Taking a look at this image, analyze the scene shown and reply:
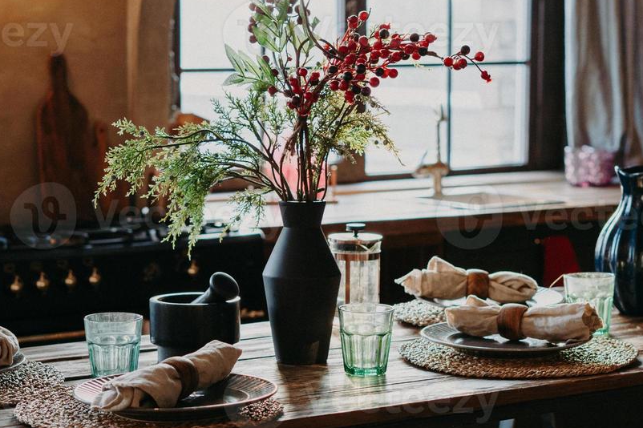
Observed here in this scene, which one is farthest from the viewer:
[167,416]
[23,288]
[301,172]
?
[23,288]

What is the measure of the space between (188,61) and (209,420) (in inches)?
100

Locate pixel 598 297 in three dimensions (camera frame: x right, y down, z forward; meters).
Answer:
(0.52, 0.16, 2.38)

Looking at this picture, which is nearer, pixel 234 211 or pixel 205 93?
pixel 234 211

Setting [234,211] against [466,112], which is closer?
[234,211]

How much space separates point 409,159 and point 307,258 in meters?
2.56

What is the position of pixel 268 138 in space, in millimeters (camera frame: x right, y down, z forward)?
(-91, -129, 2139)

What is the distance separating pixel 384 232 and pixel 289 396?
5.68 ft

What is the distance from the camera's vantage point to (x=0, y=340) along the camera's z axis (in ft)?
6.55

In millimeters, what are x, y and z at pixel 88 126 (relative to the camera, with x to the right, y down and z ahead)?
(-701, -264, 3775)

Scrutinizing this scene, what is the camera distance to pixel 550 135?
4972mm

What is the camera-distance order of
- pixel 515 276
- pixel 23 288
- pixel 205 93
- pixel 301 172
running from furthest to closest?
pixel 205 93, pixel 23 288, pixel 515 276, pixel 301 172

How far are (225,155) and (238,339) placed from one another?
1.02 ft

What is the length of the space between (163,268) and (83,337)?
0.91 feet

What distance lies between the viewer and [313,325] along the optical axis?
7.01 ft

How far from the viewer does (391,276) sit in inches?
146

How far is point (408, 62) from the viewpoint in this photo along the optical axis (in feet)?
14.6

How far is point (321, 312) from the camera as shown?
84.1 inches

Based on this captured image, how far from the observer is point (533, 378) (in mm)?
2056

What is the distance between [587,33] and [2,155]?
2190 mm

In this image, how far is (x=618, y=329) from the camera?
245 cm

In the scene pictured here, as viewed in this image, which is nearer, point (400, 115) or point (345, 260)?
point (345, 260)

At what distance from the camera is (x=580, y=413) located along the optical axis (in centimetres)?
410
